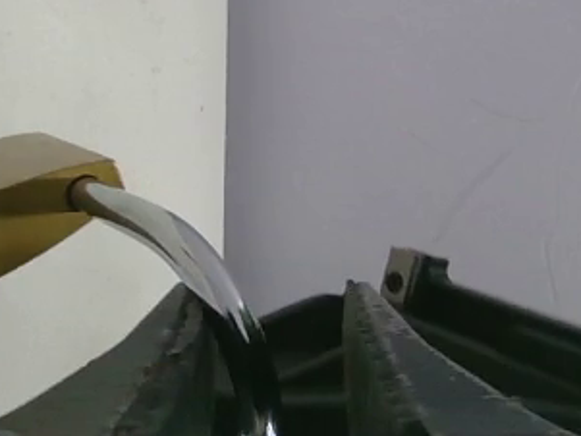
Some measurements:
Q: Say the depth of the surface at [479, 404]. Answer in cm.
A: Approx. 8.6 centimeters.
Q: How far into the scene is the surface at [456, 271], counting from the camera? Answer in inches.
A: Approx. 28.1 inches.
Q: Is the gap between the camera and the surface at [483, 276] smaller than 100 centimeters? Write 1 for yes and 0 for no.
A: 1
